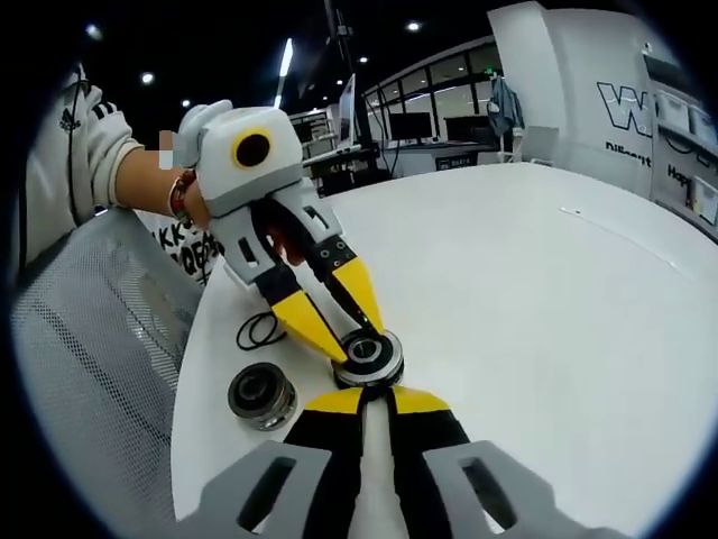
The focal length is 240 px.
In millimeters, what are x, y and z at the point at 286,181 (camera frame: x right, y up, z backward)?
(-60, 69, -157)

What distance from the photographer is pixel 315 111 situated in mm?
4389

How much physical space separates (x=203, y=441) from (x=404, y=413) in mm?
135

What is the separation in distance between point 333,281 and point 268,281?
1.54 inches

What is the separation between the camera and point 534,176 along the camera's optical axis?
0.54 metres

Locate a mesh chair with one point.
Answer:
[102, 338]

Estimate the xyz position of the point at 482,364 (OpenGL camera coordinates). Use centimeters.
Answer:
(6.9, -5.4, -12.5)

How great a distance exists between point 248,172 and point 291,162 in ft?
0.11

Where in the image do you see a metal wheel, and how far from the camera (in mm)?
(370, 354), 127 mm

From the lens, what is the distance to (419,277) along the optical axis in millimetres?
215

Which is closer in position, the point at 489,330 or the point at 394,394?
the point at 394,394

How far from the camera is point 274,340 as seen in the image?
17.5 centimetres

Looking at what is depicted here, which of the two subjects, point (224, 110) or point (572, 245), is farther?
point (572, 245)

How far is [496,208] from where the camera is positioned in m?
0.34

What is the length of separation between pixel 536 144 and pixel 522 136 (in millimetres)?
199

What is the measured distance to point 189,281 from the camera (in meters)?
0.27

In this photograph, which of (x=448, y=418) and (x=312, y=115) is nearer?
(x=448, y=418)

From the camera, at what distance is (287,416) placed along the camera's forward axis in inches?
4.50

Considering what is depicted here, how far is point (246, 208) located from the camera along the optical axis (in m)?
0.15
